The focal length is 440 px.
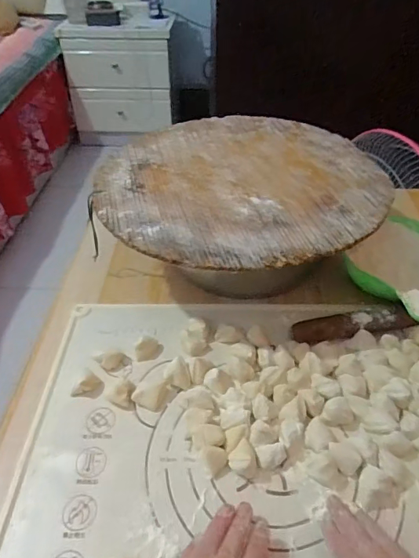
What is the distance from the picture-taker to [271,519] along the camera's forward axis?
0.38 m

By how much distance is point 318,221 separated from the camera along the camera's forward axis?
482 mm

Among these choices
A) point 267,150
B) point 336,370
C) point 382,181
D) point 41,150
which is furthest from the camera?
point 41,150

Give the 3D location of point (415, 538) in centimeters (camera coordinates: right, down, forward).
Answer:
(17.0, 21.5, 36.4)

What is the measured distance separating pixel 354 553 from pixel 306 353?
0.21m

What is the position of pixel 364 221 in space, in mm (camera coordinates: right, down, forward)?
(169, -63, 480)

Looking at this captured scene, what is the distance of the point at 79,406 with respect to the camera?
1.525 ft

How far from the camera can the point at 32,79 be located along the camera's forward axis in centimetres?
156.1

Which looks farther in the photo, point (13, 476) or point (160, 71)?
point (160, 71)

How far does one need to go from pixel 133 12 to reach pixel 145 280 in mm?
1756

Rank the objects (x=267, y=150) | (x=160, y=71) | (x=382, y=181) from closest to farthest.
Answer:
(x=382, y=181) < (x=267, y=150) < (x=160, y=71)

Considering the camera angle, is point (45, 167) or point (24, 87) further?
point (45, 167)

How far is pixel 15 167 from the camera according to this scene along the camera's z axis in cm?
147.1

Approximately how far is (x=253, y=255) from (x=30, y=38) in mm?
1707

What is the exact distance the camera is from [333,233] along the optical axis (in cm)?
46.5

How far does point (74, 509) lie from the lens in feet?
1.27

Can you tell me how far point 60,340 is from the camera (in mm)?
531

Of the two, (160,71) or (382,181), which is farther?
(160,71)

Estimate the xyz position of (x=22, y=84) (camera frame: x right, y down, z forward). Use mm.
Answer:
(-635, -661, 1494)

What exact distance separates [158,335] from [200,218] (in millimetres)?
152

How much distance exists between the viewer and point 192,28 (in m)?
1.98

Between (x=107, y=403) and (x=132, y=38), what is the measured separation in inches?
68.96

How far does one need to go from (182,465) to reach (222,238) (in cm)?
22.6
